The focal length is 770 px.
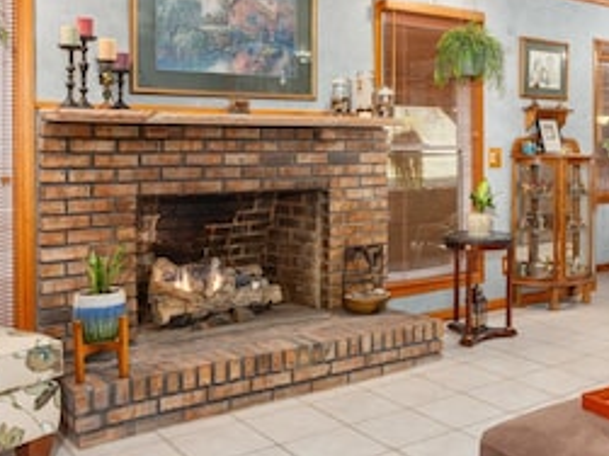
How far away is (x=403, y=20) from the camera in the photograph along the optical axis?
188 inches

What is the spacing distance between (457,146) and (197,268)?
6.58ft

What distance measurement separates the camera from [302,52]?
4.33 m

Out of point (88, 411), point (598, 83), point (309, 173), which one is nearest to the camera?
point (88, 411)

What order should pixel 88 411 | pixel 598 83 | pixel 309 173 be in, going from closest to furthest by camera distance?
pixel 88 411, pixel 309 173, pixel 598 83

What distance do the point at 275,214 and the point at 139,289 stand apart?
2.97 feet

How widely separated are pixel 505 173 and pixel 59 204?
119 inches

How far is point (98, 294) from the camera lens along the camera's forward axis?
10.8 ft

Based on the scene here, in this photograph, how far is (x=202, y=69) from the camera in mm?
4049

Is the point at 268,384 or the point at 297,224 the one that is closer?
the point at 268,384

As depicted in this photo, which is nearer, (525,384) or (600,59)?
(525,384)

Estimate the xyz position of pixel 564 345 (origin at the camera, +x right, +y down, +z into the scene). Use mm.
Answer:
(1525, 688, 4370)

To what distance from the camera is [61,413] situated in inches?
128

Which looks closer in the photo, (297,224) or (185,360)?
(185,360)

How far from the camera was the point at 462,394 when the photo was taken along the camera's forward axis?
3.65 meters

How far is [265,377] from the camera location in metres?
3.65

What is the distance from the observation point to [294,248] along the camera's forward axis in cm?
465

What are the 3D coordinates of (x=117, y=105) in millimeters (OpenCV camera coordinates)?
(-833, -574, 3671)

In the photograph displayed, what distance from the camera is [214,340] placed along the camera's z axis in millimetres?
3879

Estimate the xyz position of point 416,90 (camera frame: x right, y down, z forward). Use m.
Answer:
(0.74, -0.91, 4.94)

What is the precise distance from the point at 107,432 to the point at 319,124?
6.00 ft

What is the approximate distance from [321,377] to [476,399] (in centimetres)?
76

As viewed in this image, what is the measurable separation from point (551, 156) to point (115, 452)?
11.0ft
